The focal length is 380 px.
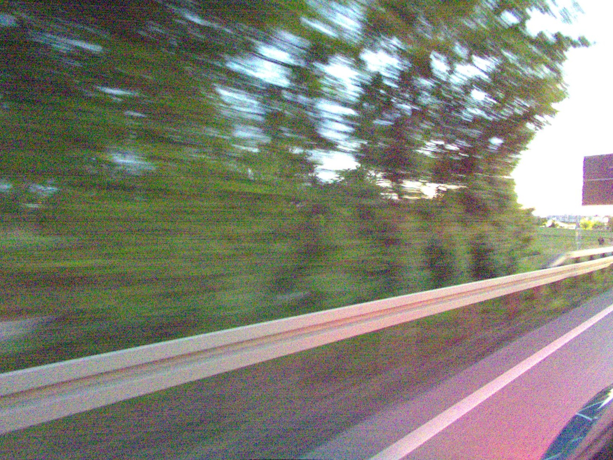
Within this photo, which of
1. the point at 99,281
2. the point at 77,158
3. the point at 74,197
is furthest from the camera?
the point at 77,158

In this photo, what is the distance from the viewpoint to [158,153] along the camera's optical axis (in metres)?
4.62

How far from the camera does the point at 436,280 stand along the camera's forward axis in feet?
32.3

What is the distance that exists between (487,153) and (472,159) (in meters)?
0.52

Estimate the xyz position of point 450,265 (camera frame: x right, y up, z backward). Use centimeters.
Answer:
(368, -88, -1003)

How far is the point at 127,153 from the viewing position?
13.8 ft

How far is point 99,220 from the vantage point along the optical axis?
13.3 ft

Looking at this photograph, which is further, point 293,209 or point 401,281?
point 401,281

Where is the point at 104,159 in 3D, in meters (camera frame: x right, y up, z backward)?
(-2.39, 0.80, -4.33)

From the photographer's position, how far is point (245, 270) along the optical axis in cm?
566

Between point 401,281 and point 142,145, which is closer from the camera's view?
point 142,145

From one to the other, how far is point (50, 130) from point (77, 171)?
18.8 inches

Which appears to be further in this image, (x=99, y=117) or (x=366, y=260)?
(x=366, y=260)

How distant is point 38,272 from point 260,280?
3.37 meters

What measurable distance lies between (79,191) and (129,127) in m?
0.91

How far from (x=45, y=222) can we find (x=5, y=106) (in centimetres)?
141

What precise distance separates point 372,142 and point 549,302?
5508 millimetres

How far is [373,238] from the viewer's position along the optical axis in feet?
29.0

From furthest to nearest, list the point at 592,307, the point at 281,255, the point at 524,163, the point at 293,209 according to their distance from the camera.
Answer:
the point at 524,163 → the point at 592,307 → the point at 293,209 → the point at 281,255

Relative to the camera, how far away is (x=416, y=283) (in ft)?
33.1

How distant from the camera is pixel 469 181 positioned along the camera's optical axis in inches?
533

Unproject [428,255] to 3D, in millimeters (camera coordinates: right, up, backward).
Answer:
(3093, -627, -9879)

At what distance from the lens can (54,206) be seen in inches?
152
